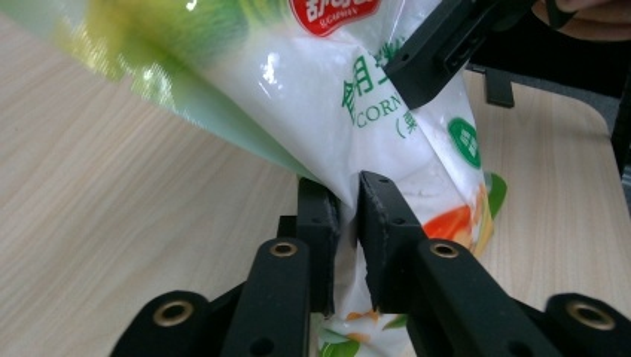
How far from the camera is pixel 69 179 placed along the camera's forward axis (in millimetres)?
191

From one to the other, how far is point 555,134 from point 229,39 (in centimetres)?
26.3

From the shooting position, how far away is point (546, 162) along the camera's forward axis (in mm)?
223

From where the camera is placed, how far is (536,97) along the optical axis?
266 mm

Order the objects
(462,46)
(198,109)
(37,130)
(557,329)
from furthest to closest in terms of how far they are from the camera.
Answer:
(37,130) > (462,46) > (198,109) > (557,329)

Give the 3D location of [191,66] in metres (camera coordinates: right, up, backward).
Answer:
(-0.027, 0.024, -0.069)

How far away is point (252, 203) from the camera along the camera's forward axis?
0.189m

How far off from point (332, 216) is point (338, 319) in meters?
0.037

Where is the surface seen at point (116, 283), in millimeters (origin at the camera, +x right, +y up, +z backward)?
(-98, -51, -157)

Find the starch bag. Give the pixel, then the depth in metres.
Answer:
(328, 95), 0.084 metres

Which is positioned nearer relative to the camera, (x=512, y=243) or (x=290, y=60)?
(x=290, y=60)

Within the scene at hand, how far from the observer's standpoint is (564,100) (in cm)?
26.5

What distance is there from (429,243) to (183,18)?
0.228 feet

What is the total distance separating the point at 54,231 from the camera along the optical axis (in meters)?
0.172

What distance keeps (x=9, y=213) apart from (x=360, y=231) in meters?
0.199

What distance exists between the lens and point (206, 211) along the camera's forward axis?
0.184 m

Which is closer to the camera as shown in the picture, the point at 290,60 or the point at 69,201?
the point at 290,60

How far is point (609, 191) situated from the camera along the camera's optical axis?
0.211 m
